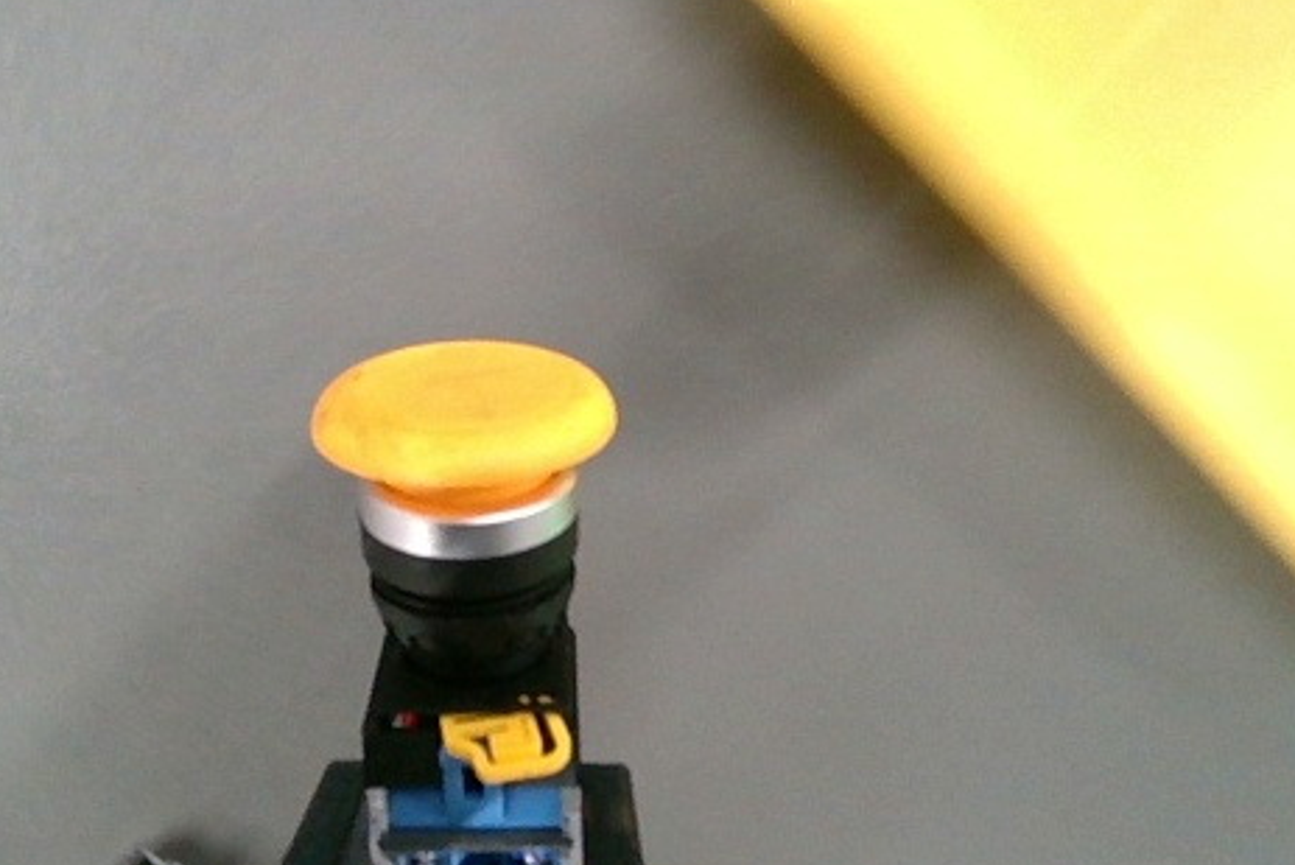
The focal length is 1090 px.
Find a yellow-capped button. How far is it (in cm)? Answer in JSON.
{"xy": [460, 424], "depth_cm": 12.8}
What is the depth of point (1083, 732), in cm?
31.7
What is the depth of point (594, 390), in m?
0.138
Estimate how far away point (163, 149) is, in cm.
21.3
